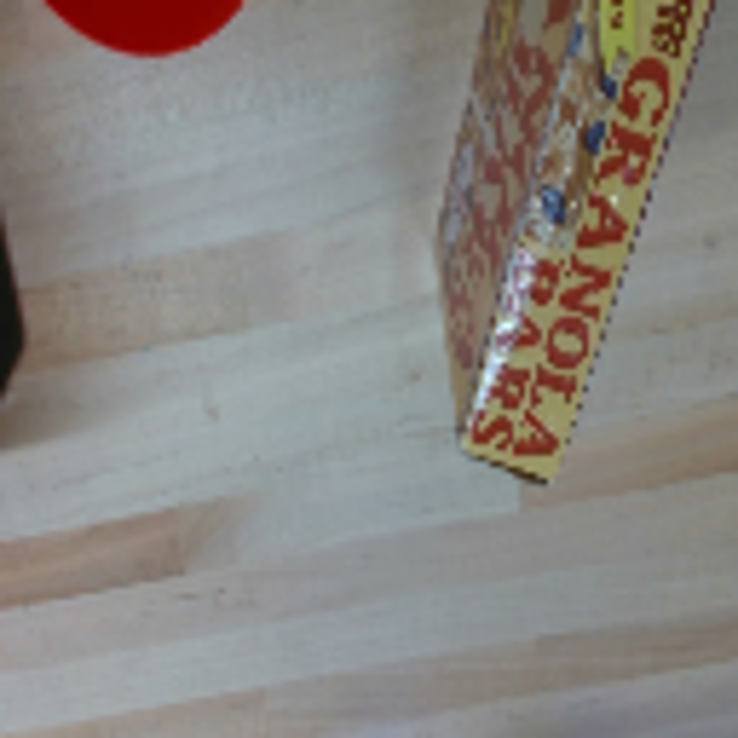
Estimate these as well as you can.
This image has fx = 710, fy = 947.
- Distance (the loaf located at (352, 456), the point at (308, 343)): Can't see any loaf
